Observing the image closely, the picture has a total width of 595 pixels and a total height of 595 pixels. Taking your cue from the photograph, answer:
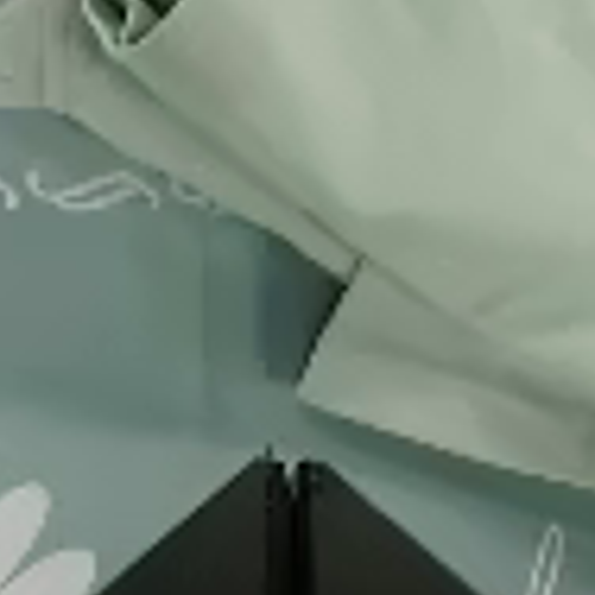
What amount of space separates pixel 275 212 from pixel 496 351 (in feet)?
0.24

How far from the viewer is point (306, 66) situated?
38.2 cm

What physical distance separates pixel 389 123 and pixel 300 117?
23mm

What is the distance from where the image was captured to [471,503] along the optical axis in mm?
403

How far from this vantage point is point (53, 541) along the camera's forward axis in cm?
35.0

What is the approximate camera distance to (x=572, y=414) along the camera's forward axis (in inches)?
16.48

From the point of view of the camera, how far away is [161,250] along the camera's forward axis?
0.36 m

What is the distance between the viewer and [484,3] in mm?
396

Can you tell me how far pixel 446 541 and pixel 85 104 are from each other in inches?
5.78

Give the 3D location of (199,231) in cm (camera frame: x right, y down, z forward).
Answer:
(-2.4, -1.6, 36.9)

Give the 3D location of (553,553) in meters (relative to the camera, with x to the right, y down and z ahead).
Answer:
(0.070, 0.070, 0.415)

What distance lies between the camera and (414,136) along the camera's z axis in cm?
38.6

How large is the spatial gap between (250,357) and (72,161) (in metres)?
0.07

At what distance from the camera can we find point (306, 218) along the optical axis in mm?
383

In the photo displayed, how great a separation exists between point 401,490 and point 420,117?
0.10m

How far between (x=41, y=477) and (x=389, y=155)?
0.389 ft

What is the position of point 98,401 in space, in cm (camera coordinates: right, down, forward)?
(-4.7, 2.4, 35.6)

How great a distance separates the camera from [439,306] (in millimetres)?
393
